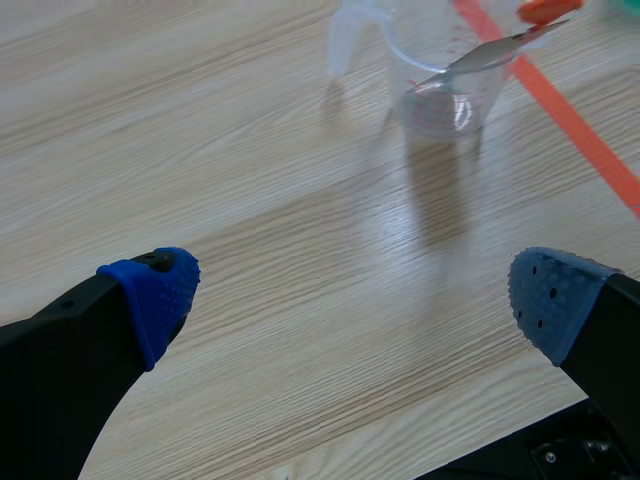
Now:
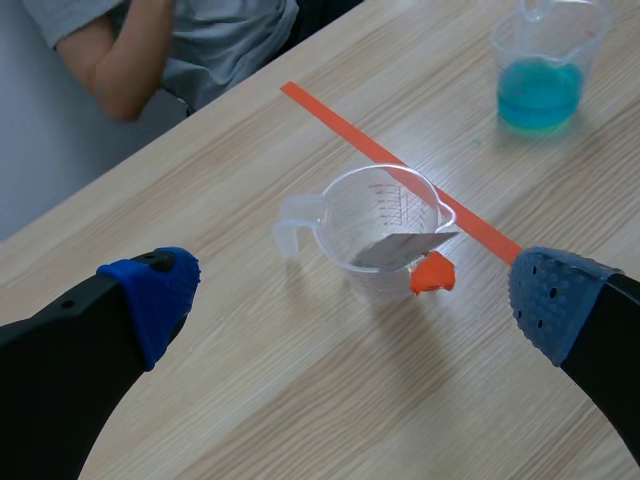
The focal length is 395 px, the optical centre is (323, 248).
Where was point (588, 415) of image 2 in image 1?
hidden
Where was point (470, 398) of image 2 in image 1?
[488, 251]
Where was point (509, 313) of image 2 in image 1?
[554, 184]
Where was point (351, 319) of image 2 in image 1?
[385, 151]
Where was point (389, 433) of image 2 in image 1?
[396, 262]
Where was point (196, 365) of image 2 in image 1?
[210, 158]
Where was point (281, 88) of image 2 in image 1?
out of view
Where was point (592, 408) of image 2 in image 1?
hidden
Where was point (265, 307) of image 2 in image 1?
[296, 120]
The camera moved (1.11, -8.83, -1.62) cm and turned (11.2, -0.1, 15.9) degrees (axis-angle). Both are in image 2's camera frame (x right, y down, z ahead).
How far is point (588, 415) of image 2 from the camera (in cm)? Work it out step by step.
Same point in image 1: hidden, so can't triangulate
Estimated depth ≈ 26.6 cm
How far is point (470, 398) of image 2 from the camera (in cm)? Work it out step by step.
Same point in image 1: (488, 251)
Lens distortion: small
Without the rotation = (488, 251) rotated by (-11.2, 0.1, -15.9) degrees = (496, 282)
Parallax in y = 282 − 398 = -116 px
Pixels from centre = 282 − 248 = 34 px
Depth = (focal length × move down − pixels from centre × move ahead) / parallax = (395 × (-8.83) − 34 × (-1.62)) / (-116) = (-3487.85 − (-55.08)) / (-116) = -3432.77 / (-116) = 29.6 cm
